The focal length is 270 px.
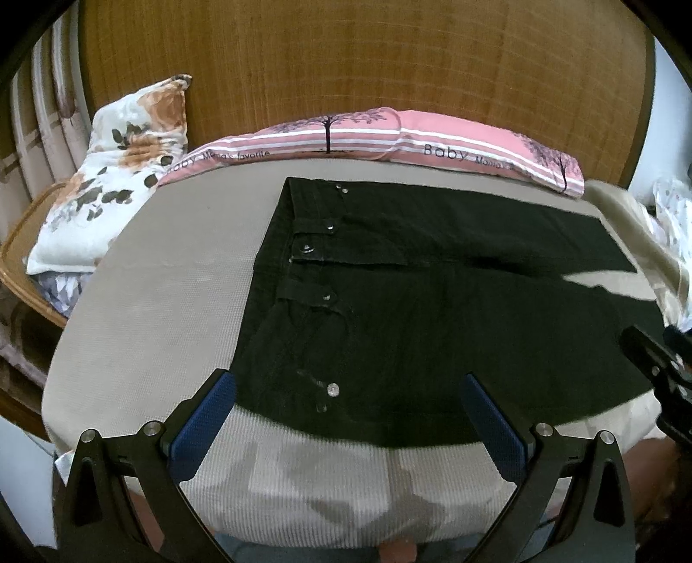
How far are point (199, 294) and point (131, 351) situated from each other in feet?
0.37

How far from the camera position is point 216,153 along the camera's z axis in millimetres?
466

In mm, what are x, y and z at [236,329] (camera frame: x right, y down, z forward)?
(-114, 37, 256)

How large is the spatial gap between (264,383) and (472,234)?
0.32m

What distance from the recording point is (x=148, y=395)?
0.657 ft

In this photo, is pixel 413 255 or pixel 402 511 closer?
pixel 402 511

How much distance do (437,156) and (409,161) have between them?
59mm

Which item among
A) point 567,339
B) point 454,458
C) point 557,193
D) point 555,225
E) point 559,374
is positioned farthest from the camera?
point 557,193

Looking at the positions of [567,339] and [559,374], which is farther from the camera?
[567,339]

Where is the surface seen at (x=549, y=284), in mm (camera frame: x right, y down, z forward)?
(281, -12, 293)

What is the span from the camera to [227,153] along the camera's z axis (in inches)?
18.58

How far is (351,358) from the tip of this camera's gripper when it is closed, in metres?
0.10

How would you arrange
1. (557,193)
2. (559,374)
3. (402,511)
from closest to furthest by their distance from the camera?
(402,511) → (559,374) → (557,193)

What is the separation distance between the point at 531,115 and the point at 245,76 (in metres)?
0.78

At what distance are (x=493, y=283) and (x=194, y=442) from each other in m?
0.32

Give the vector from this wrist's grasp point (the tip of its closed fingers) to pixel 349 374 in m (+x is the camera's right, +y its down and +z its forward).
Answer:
(0.002, 0.034, 0.087)

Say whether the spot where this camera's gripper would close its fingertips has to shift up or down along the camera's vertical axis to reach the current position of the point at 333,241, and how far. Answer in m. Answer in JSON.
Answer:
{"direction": "up", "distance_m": 0.097}

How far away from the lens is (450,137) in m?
0.44

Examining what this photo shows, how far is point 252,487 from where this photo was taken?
16.0cm

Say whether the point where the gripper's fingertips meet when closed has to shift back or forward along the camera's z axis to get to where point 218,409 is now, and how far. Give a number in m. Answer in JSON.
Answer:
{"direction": "back", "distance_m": 0.041}

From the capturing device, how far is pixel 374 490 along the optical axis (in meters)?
0.16

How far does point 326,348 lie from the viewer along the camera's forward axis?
0.23 metres

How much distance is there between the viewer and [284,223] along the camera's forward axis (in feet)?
1.12

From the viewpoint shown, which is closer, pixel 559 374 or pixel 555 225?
pixel 559 374

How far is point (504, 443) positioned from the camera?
0.07 metres

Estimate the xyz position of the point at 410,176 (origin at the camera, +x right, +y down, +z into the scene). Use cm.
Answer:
(11.9, -21.8, 45.7)

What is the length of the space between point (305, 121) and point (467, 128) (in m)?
0.34
